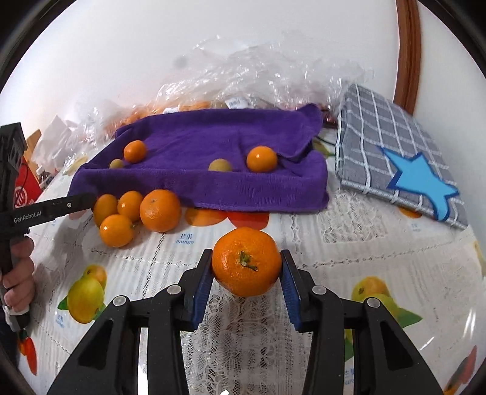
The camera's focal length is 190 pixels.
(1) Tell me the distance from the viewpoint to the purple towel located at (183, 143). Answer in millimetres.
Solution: 286 mm.
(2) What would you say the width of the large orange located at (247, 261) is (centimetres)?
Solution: 4.0 cm.
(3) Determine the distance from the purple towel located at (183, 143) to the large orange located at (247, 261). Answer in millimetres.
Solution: 256 mm.
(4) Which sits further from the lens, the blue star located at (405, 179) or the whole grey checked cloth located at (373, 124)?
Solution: The whole grey checked cloth.
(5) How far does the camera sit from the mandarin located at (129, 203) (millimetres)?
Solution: 162 mm.
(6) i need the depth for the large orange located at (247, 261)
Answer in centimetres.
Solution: 9.5 cm.
